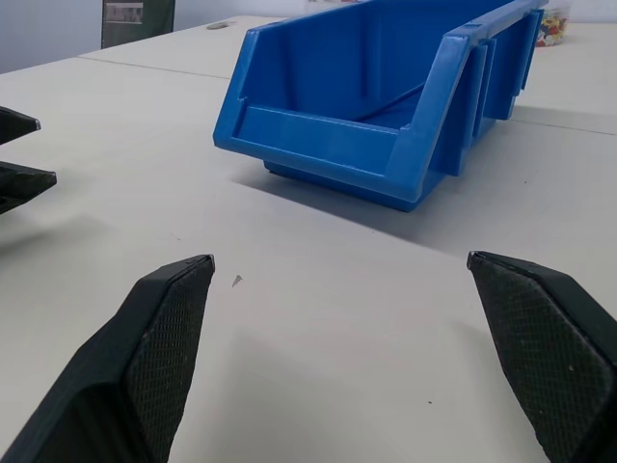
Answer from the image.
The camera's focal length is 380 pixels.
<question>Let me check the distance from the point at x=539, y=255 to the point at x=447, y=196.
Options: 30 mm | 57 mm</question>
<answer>57 mm</answer>
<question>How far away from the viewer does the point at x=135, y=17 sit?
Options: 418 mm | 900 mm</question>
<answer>900 mm</answer>
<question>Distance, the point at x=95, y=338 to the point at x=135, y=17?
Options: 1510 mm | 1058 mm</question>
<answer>1058 mm</answer>
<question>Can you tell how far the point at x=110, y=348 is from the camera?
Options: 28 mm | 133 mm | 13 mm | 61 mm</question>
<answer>61 mm</answer>
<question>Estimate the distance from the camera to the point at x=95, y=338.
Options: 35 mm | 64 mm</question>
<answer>64 mm</answer>
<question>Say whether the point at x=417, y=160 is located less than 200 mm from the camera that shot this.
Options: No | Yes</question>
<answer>Yes</answer>
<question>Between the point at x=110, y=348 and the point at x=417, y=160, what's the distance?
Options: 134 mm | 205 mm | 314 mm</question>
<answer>134 mm</answer>
